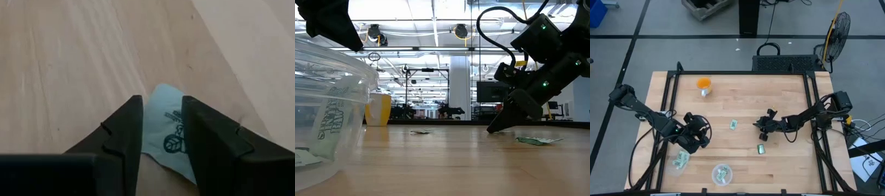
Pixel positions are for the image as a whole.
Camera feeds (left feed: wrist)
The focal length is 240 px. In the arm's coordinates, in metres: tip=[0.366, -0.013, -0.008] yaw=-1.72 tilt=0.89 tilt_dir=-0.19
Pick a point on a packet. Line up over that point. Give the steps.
Packet: pixel (160, 99)
Going straight down, the gripper lands at: (160, 109)
Gap right in the image: about 0.000 m
Gap up in the image: about 0.006 m
Image right, in the arm's axes = (cos(yaw), sin(yaw)) = (cos(-1.72), sin(-1.72)) = (-0.149, -0.989)
Image up, in the arm's axes = (-sin(yaw), cos(yaw)) = (0.989, -0.149)
Move = gap right * image right + gap up * image up = 0.000 * (-0.149, -0.989) + 0.006 * (0.989, -0.149) = (0.006, -0.001) m
New position = tip + move = (0.366, -0.013) + (0.006, -0.001) = (0.372, -0.014) m
Length of the move = sqrt(0.006^2 + (-0.001)^2) = 0.006 m
Lined up before moving (within 0.02 m)? 0.006 < 0.02, so yes
